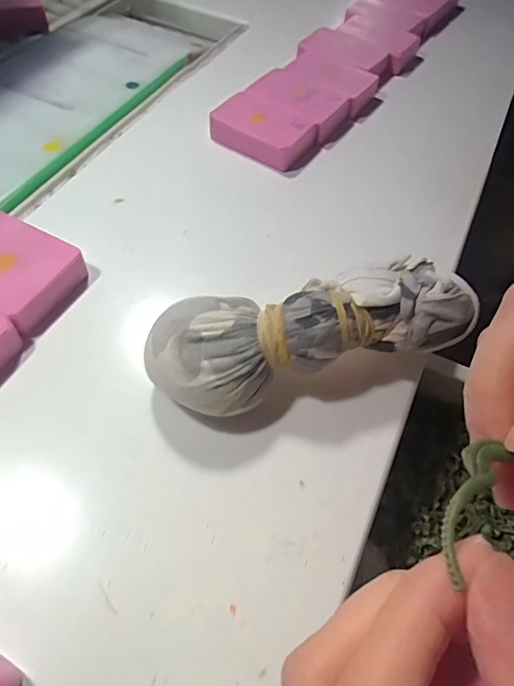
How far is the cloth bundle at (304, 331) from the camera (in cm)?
21.9
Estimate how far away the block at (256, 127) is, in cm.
33.4
